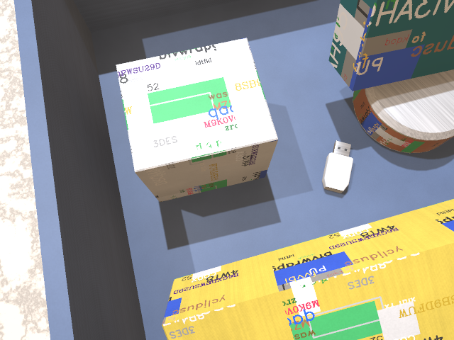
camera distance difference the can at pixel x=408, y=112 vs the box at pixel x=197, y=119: 0.050 metres
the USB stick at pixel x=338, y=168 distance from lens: 0.275 metres
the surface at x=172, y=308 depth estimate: 0.165 metres
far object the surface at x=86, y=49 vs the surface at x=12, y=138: the surface at x=12, y=138
